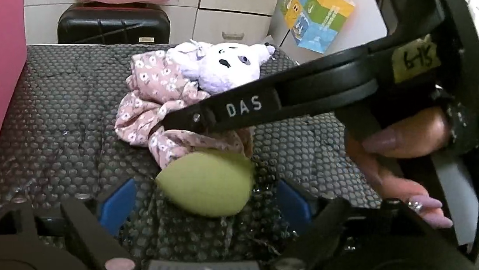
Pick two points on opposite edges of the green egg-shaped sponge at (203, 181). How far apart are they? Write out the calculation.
True size ≈ 3.6 cm
Edge pixels: (198, 214), (210, 149)
Size in pixels = √((210 - 198)² + (214 - 149)²) = 66 px
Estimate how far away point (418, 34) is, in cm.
8.2
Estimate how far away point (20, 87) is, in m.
0.238
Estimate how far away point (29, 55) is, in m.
0.287
